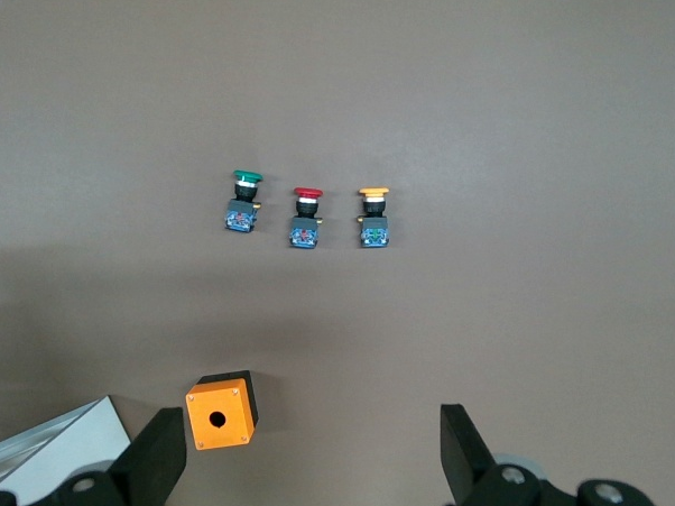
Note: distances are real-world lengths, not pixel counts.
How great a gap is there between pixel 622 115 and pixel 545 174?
124 mm

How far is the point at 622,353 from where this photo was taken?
1.967 ft

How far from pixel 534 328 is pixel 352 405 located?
0.912ft

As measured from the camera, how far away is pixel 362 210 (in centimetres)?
58.8

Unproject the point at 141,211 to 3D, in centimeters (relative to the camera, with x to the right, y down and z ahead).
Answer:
(-26.9, -5.7, 59.6)

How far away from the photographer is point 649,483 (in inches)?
24.40

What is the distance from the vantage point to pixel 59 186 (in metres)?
0.595

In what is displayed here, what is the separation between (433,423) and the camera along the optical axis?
0.620 m

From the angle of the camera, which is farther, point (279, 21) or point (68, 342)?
point (68, 342)

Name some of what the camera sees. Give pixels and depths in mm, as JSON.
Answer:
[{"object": "orange box", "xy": [219, 411], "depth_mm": 562}, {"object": "yellow button", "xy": [373, 215], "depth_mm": 570}]

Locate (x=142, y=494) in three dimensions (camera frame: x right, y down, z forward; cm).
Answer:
(-5.4, 6.7, 11.9)

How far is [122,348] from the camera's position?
61.9 centimetres

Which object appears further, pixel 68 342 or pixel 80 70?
pixel 68 342

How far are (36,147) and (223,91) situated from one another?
0.269m

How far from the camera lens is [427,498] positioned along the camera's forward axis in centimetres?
63.4

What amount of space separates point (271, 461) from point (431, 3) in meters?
0.668

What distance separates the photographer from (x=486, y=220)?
0.584 meters
